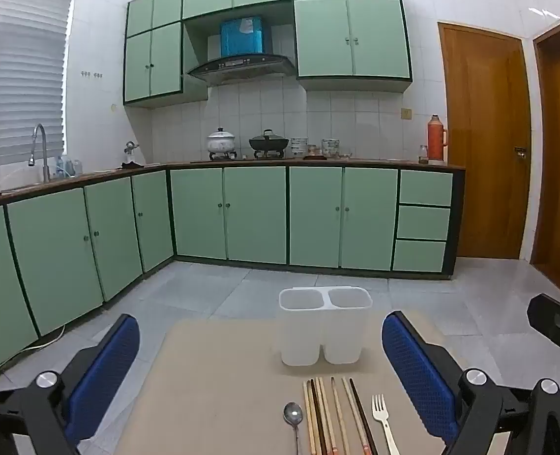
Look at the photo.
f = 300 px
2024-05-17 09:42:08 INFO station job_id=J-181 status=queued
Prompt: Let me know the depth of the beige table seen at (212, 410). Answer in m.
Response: 0.38 m

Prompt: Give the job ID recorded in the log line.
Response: The job ID in the log line is J-181.

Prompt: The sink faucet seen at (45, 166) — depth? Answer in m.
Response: 1.44 m

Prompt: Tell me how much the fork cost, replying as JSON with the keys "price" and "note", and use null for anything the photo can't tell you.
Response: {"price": null, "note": "The photo does not show what the fork cost."}

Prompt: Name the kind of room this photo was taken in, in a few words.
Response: A kitchen

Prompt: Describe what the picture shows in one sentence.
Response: A gripper's blue-padded fingers face a white two-compartment holder, a spoon, several chopsticks and a fork laid out on a beige surface, with green cabinets and a countertop behind.

